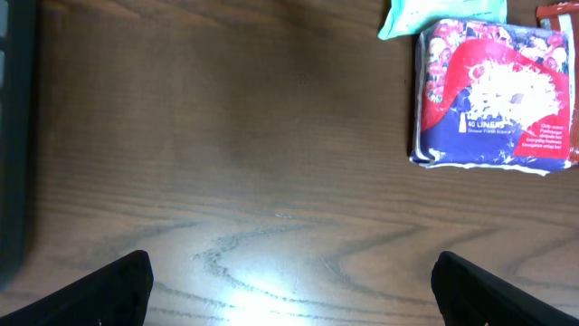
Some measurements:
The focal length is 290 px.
**need distance the point at (507, 134) to the point at (61, 304)
Measure in mm.**
Approx. 295 mm

**At what distance from the camera does the point at (366, 143) appear? Measure in mm.**
Approx. 286 mm

**Distance, the point at (501, 97) to the point at (182, 200)? Measure in mm.**
Approx. 288 mm

**Calculate the distance from the point at (289, 85) to the point at (366, 143). Measure in mm.**
Approx. 93 mm

**Check which of the point at (473, 260) and the point at (501, 97) is farther from the camera.**
The point at (473, 260)

**What's the range from the camera to the point at (289, 85)? Measure in mm.**
Approx. 278 mm

**The point at (507, 134) or the point at (61, 304): which one is farther away from the camera?**
The point at (507, 134)

**Less than 100 mm between the lens and the point at (182, 200)?**
No

